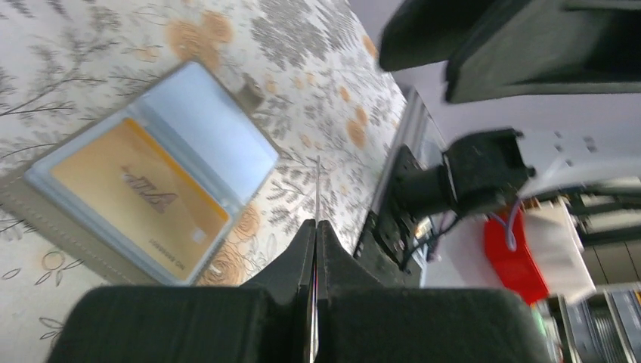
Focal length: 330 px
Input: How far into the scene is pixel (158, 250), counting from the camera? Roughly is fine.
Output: 18 cm
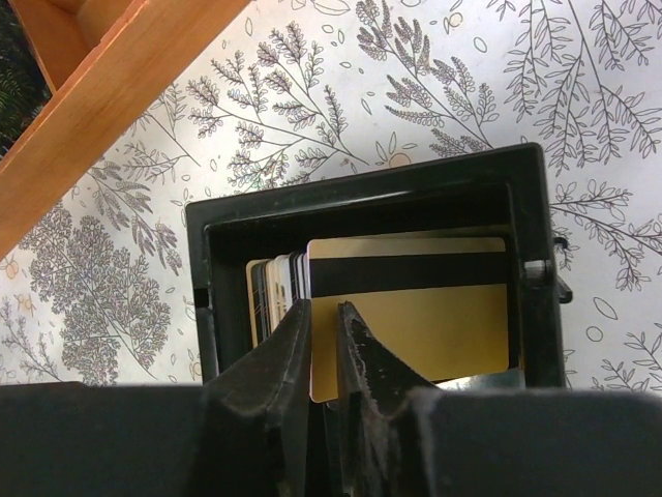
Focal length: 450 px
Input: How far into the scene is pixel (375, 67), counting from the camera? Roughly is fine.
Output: 21 cm
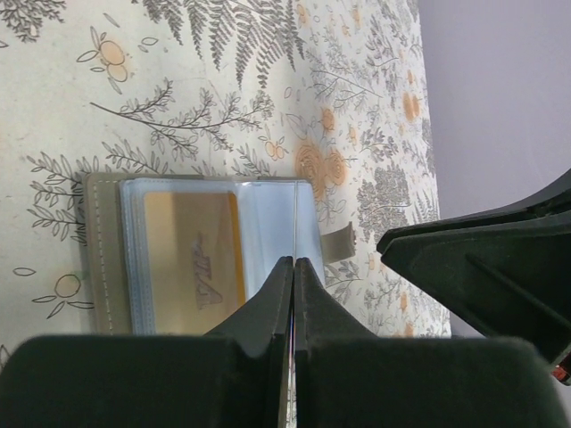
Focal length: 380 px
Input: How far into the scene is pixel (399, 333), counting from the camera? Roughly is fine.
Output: 39 cm
